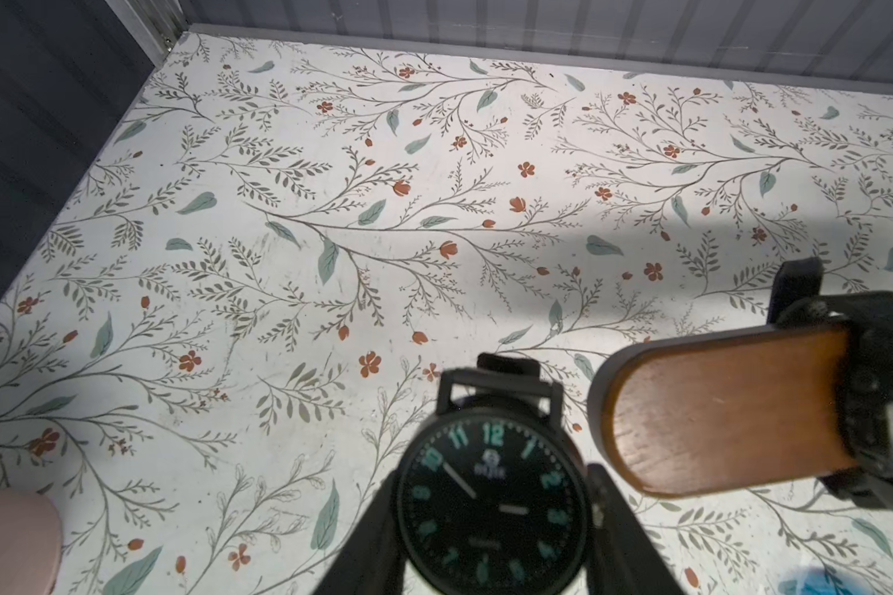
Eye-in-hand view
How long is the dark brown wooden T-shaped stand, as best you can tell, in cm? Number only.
7.9
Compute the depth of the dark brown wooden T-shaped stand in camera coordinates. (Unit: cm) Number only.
12.2
